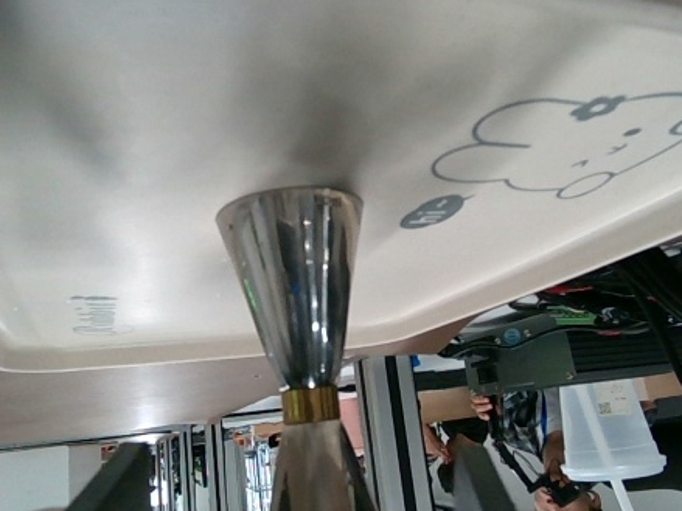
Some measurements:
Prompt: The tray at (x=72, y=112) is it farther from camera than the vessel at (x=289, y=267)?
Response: No.

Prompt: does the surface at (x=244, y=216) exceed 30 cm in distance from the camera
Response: No.

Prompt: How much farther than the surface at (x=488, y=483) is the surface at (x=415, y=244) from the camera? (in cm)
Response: Approximately 8.3 cm.

